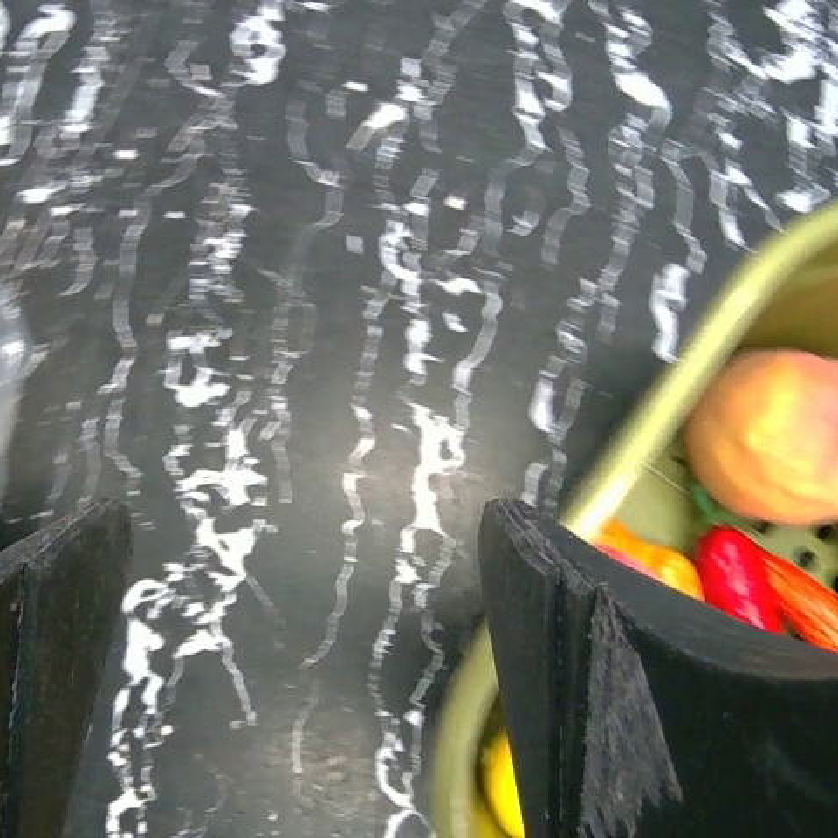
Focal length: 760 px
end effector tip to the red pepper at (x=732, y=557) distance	24.8 centimeters
